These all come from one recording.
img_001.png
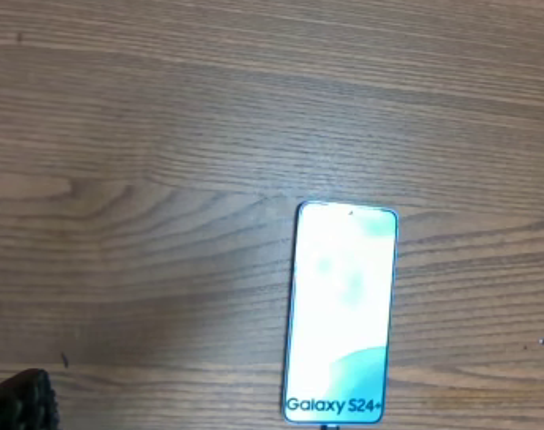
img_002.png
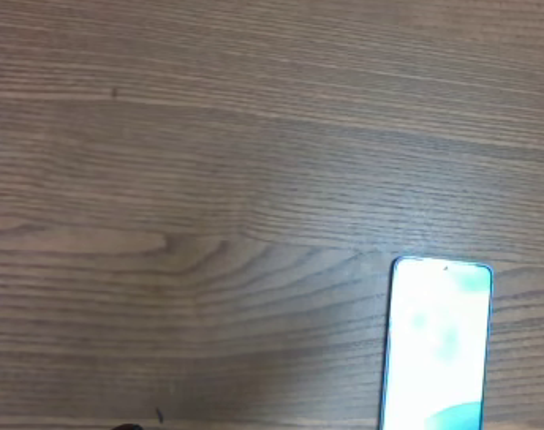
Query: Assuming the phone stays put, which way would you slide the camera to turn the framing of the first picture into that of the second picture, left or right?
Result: Left.
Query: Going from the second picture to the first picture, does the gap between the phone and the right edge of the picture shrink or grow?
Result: Grow.
